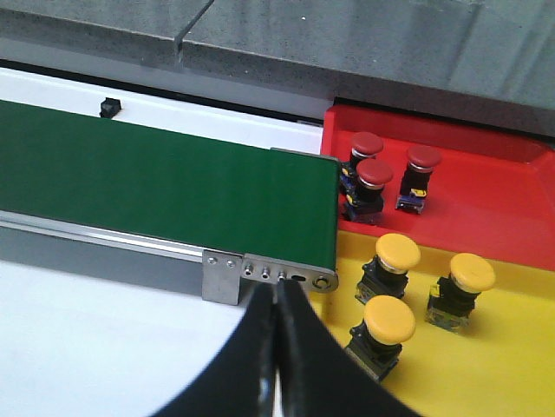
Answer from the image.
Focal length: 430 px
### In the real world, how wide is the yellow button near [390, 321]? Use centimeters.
3.6 cm.

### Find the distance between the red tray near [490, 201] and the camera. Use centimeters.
54.3 cm.

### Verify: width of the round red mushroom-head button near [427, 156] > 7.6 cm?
No.

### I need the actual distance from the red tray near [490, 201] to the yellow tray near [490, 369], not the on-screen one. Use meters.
0.239 m.

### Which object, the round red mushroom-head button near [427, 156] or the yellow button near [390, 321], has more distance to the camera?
The round red mushroom-head button.

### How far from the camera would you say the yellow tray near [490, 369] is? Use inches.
14.7 in.

